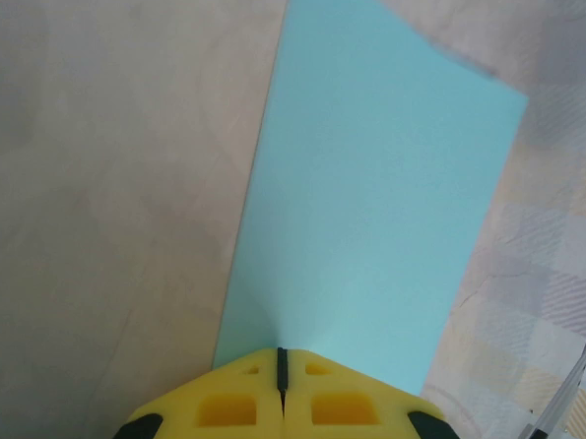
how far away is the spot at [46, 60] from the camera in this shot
That's 1.9 inches.
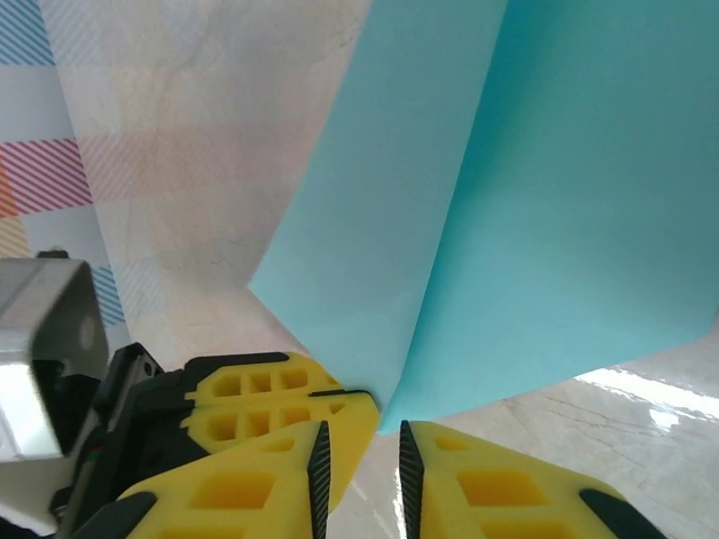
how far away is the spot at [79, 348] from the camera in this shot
That's 5.0 inches.
